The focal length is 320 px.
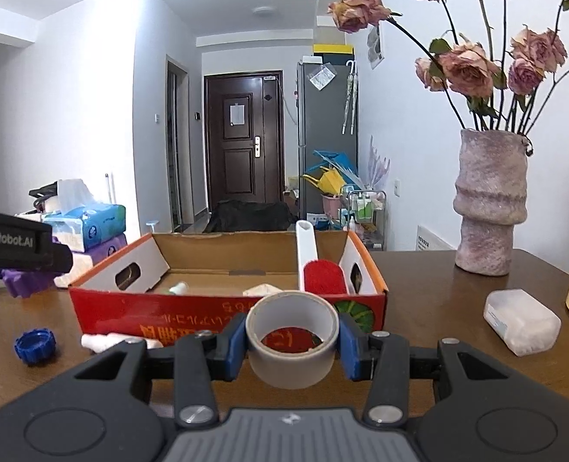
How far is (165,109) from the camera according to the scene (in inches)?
126.71

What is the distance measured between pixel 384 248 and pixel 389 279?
1.64 m

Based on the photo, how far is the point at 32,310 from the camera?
0.37m

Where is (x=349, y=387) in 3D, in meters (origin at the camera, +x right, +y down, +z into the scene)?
(0.056, 0.134, 0.250)

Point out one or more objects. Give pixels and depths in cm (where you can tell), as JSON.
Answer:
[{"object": "white rectangular container", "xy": [520, 321], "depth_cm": 25.9}, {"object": "blue lid", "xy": [35, 344]}, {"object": "grey tape roll", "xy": [293, 340], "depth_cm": 28.5}]

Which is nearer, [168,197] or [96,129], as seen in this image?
[96,129]

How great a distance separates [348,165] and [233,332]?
258.4cm

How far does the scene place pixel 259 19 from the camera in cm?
355.9

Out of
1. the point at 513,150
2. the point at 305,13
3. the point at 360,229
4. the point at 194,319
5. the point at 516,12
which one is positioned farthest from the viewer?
the point at 305,13

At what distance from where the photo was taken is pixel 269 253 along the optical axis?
50.0 cm

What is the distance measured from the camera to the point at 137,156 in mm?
2644

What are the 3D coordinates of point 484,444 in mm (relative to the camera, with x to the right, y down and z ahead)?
(35, 38, 40)

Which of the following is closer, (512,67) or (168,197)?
(512,67)

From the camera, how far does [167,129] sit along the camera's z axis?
3486 millimetres

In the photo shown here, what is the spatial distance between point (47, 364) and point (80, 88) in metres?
3.06

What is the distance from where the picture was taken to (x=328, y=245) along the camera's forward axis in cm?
49.3

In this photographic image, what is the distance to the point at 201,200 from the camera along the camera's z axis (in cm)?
459.3

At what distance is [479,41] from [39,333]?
4.126ft
